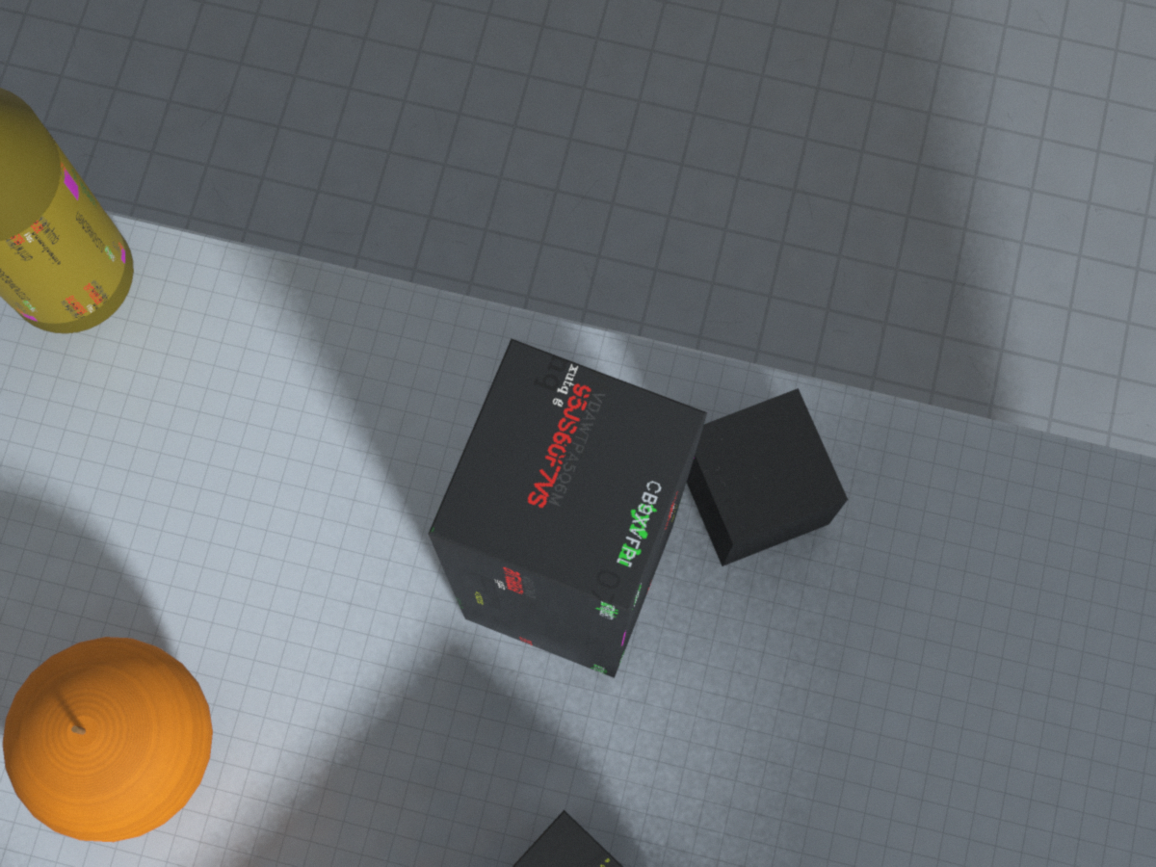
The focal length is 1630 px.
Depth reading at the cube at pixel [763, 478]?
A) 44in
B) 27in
B
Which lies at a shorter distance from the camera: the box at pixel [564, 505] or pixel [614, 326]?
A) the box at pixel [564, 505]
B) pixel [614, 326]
A
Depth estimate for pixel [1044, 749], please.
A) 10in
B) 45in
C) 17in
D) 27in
D
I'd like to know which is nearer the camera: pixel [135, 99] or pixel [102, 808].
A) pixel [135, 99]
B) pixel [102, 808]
B
